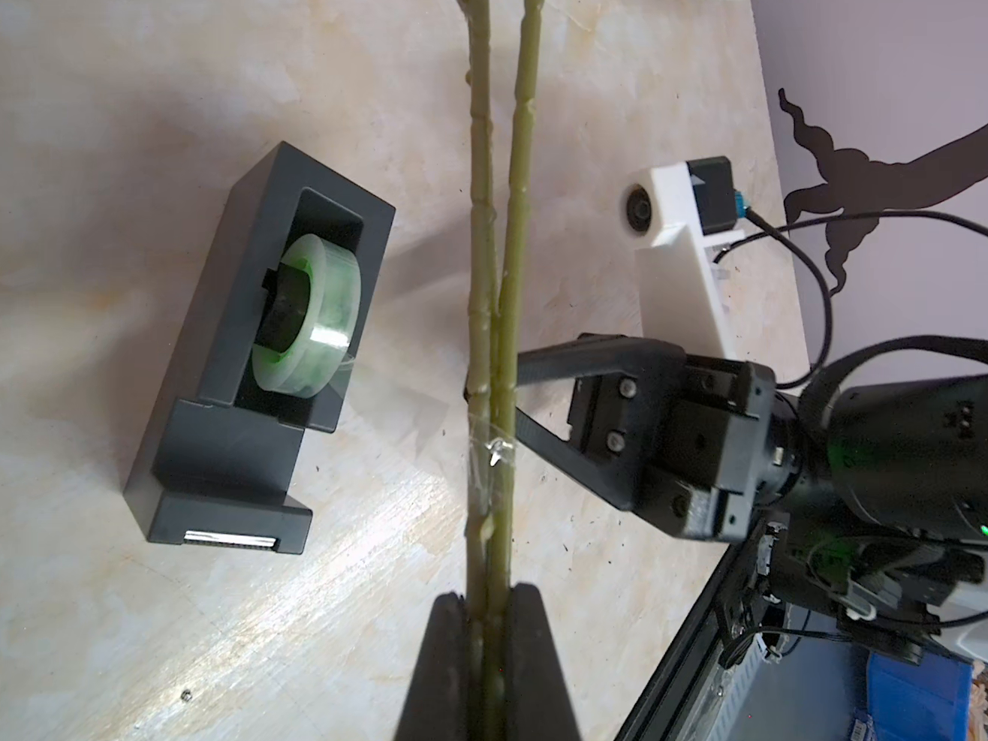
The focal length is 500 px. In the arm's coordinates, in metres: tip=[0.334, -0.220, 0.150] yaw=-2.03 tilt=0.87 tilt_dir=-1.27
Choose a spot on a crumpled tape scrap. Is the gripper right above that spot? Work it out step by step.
Crumpled tape scrap: pixel (490, 453)
Where the gripper would land: (304, 531)
Error right in the picture ≈ -0.006 m (measured parallel to the ground, though from here the point appears right of the landing spot)
Error up in the picture ≈ 0.032 m
Picture right, in the arm's axes = (cos(yaw), sin(yaw)) = (cos(-2.03), sin(-2.03)) = (-0.443, -0.896)
Picture up, in the arm's axes = (-sin(yaw), cos(yaw)) = (0.896, -0.443)
Move = error right · picture right + error up · picture up = -0.006 · (-0.443, -0.896) + 0.032 · (0.896, -0.443) = (0.031, -0.009) m
Goal = tip + move = (0.334, -0.220) + (0.031, -0.009) = (0.365, -0.229) m
Distance to move = √(0.031² + (-0.009)²) = 0.032 m
Lined up (within 0.02 m)? 0.032 ≥ 0.02, so no
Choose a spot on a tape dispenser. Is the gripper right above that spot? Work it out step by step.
Tape dispenser: pixel (248, 367)
Where the gripper would land: (304, 531)
Error right in the picture ≈ -0.017 m
Error up in the picture ≈ 0.048 m
Picture right, in the arm's axes = (cos(yaw), sin(yaw)) = (cos(-2.03), sin(-2.03)) = (-0.443, -0.896)
Picture up, in the arm's axes = (-sin(yaw), cos(yaw)) = (0.896, -0.443)
Move = error right · picture right + error up · picture up = -0.017 · (-0.443, -0.896) + 0.048 · (0.896, -0.443) = (0.051, -0.006) m
Goal = tip + move = (0.334, -0.220) + (0.051, -0.006) = (0.385, -0.226) m
Distance to move = √(0.051² + (-0.006)²) = 0.051 m
Lined up (within 0.02 m)? 0.051 ≥ 0.02, so no
